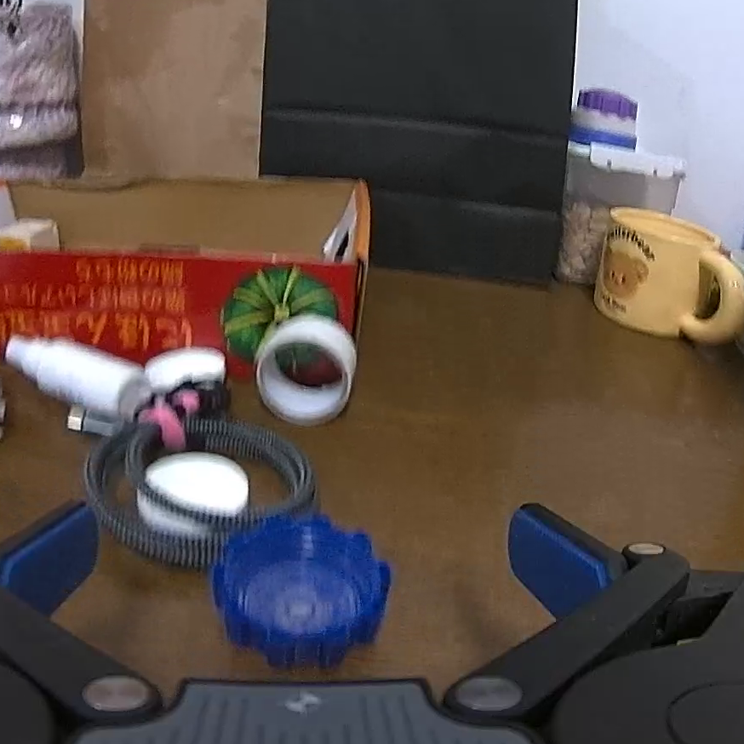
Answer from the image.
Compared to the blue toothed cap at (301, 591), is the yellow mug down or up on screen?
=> up
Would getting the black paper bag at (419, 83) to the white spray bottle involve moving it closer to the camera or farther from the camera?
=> closer
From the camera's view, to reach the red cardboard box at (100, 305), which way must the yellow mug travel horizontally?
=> left
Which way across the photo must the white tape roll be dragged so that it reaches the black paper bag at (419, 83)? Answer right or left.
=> right
